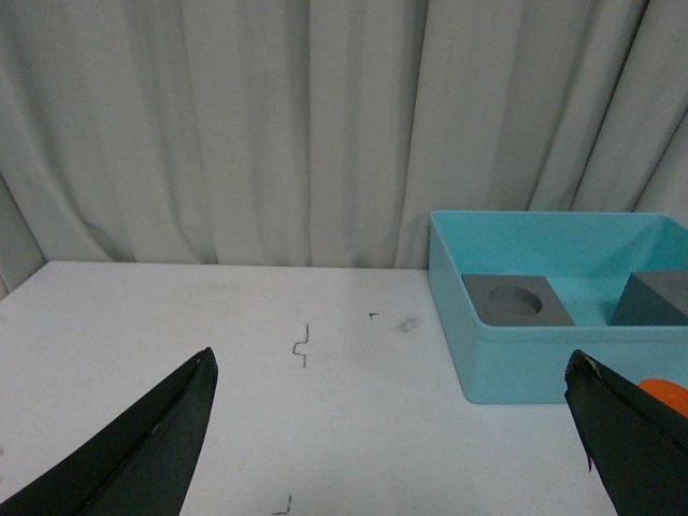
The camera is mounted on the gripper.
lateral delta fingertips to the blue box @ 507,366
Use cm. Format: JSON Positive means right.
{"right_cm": 13.8}
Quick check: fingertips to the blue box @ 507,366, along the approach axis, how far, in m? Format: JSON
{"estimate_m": 0.208}
